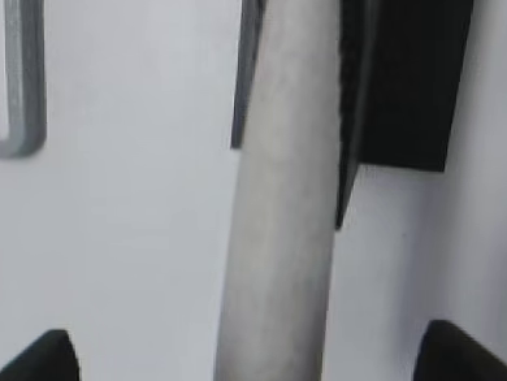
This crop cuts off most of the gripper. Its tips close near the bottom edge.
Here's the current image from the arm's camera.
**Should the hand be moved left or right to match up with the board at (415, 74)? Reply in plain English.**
The board at (415, 74) lies to the gripper's right.

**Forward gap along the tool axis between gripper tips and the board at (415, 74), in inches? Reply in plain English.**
The remaining forward travel before the fingers are even with the board at (415, 74) is 4.9 inches.

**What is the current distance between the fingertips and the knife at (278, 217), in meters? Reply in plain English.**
Measured at the fingertips, my distance to the knife at (278, 217) is 0.036 meters.

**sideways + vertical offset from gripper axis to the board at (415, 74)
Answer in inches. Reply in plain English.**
To center the board at (415, 74) on the tool axis, the gripper moves 2.4 inches right and 1.4 inches up.

